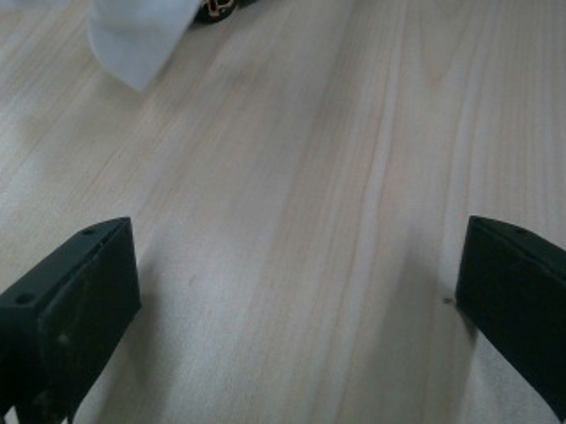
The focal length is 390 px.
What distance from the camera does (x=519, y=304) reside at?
0.069m

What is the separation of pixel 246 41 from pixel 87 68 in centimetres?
6.0

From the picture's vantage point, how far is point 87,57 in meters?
0.139

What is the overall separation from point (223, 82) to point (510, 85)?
105 mm

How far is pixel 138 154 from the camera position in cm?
12.0

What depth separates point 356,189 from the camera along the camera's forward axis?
0.390 feet

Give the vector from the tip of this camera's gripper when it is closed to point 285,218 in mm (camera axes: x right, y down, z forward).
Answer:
(-2, -6, -1)

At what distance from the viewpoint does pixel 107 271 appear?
7.3 centimetres

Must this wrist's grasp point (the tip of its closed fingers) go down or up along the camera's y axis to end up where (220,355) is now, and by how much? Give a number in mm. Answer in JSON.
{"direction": "down", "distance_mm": 28}

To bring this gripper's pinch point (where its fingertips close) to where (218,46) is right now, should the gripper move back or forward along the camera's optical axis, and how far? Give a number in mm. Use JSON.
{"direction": "forward", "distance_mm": 32}

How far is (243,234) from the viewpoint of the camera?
10.9 cm

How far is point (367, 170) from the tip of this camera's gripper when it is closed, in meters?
0.033

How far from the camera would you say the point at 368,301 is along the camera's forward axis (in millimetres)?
103

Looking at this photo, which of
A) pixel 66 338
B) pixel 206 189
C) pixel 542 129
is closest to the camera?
pixel 66 338

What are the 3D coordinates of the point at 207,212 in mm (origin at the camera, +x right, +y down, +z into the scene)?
(-22, 0, 112)

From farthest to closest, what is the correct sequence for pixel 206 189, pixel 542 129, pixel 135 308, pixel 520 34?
pixel 520 34 > pixel 542 129 > pixel 206 189 > pixel 135 308

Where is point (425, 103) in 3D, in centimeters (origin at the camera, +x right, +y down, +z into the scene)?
(5.0, -3.8, 13.8)

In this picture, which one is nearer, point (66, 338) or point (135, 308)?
point (66, 338)

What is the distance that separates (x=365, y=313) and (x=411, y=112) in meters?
0.074

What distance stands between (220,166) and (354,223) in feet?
0.146

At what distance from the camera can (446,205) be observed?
11.9 cm

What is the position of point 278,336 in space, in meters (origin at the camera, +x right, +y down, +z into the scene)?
(-0.001, 0.031, 0.097)

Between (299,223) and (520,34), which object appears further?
(520,34)

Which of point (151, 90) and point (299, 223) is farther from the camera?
point (151, 90)

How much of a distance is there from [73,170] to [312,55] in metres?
0.094

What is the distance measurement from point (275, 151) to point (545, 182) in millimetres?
86

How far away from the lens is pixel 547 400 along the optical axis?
0.065 metres
